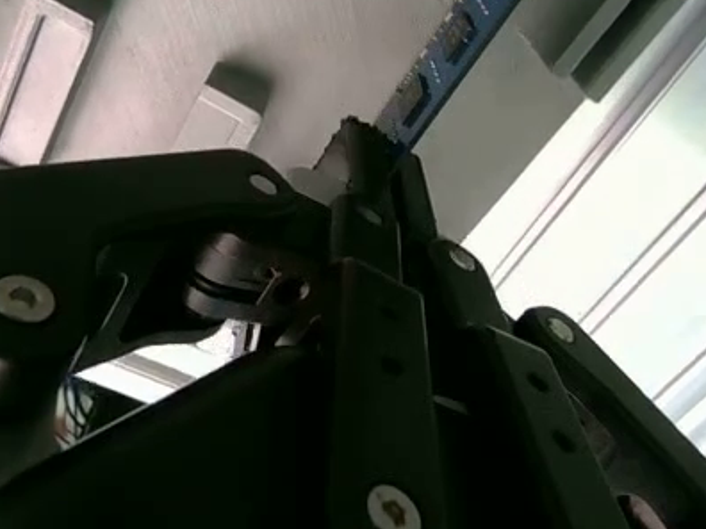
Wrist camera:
Q1. what is distance of the grey block seen at 61,57 to the camera
A1. 175 millimeters

Q2. Checking: how far is the surface at 434,517 from my camera right now?
A2. 71 millimeters

Q3. How far away from the viewer does the surface at 555,184 sit?
A3. 213 millimeters

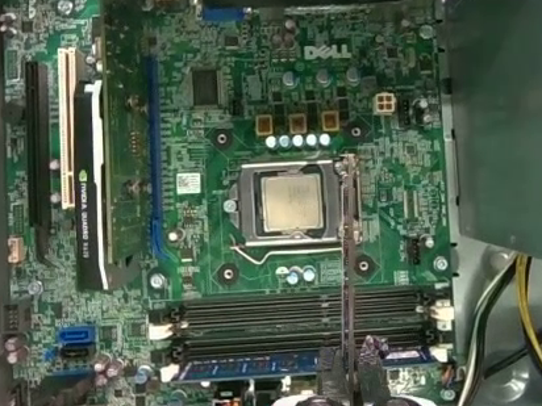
Q4. what is distance of the processor socket seen at 290,203 to the camera
A4. 287 millimeters

Q5. Checking: how far is the surface at 395,401 from my camera right now?
A5. 115 millimeters

Q6. How far away from the viewer does the surface at 19,239 sit?
A6. 295 millimeters

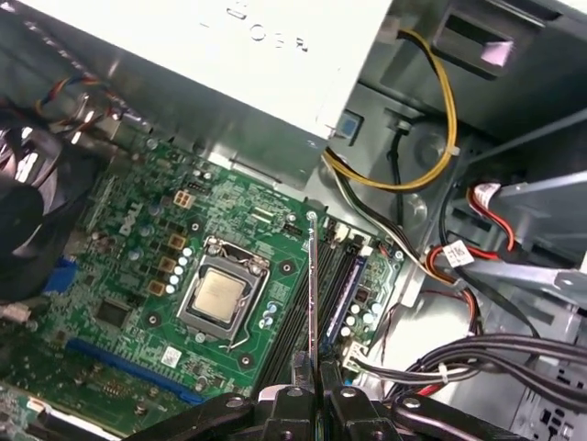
Q7. what is distance of the blue strip seen at 347,292 to the camera
A7. 262 millimeters

Q8. Checking: how far is the green motherboard seen at 138,231 from my camera right now?
A8. 268 millimeters

Q9. How far away from the viewer does the surface at 351,291 sit?
A9. 261 millimeters

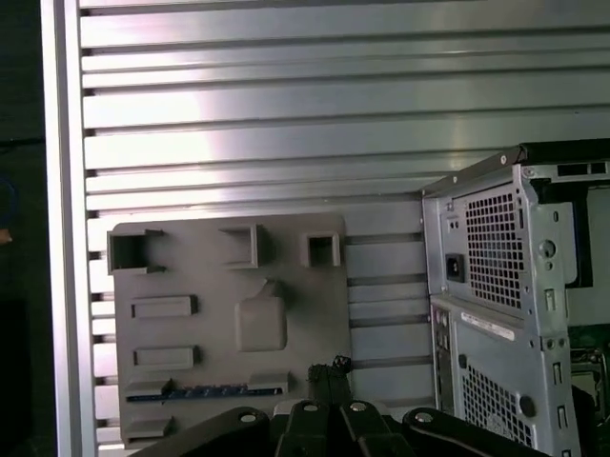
Q10. what is distance of the surface at 365,24 to the camera
A10. 370 millimeters

Q11. Checking: how far is the surface at 480,118 from my camera right now?
A11. 370 millimeters

Q12. How far away from the viewer does the grey block seen at 220,313 sit?
A12. 352 millimeters

